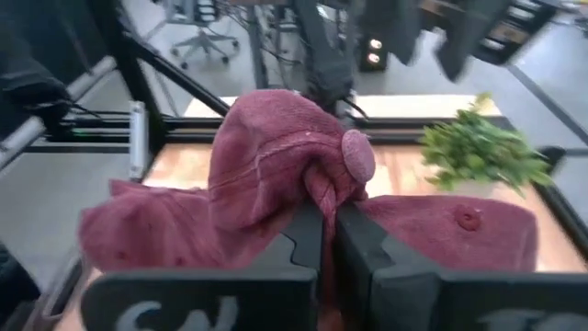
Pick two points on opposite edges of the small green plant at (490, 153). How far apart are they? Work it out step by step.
Physical span ≈ 13.8 cm
Edges: (437, 186), (522, 135)
Apparent span = √((522 − 437)² + (186 − 135)²) = 99 px
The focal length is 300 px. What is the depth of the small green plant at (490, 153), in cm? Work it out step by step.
Depth = focal length × physical span ÷ apparent span = 300 × 13.8 ÷ 99 = 41.8 cm
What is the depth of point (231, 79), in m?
2.623
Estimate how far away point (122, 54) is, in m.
0.528
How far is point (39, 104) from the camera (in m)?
0.625
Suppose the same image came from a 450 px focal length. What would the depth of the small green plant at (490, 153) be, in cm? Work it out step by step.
Depth = focal length × physical span ÷ apparent span = 450 × 13.8 ÷ 99 = 62.7 cm
